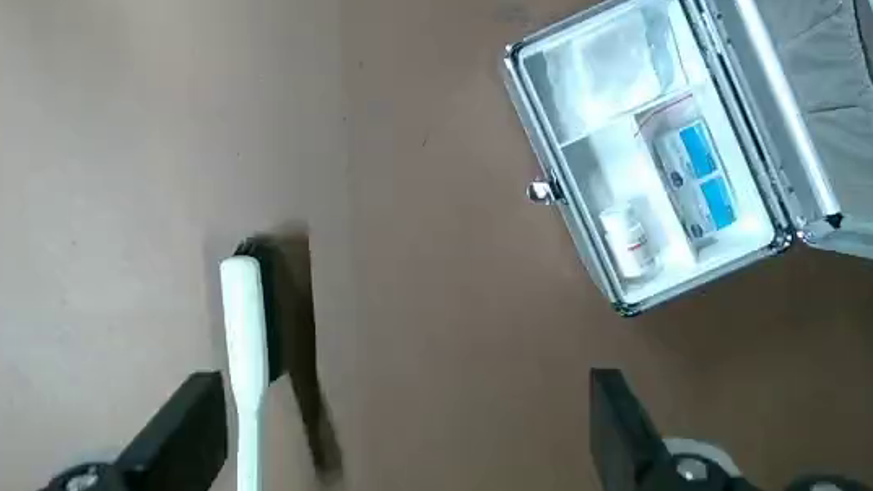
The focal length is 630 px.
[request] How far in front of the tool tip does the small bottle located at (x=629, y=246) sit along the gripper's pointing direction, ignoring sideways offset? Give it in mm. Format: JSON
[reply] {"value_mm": 370}
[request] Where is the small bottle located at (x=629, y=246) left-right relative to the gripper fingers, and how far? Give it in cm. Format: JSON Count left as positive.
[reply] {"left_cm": -16.1}
